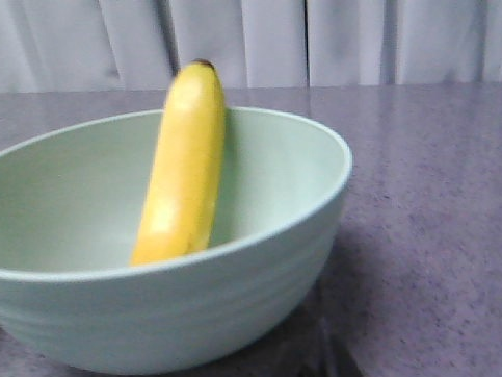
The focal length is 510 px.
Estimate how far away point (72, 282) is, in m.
0.17
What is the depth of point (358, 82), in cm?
73.1
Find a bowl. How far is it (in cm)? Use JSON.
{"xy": [59, 198], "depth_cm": 31.3}
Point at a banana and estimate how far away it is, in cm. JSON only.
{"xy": [181, 195], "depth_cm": 29.2}
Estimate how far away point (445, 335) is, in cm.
27.8
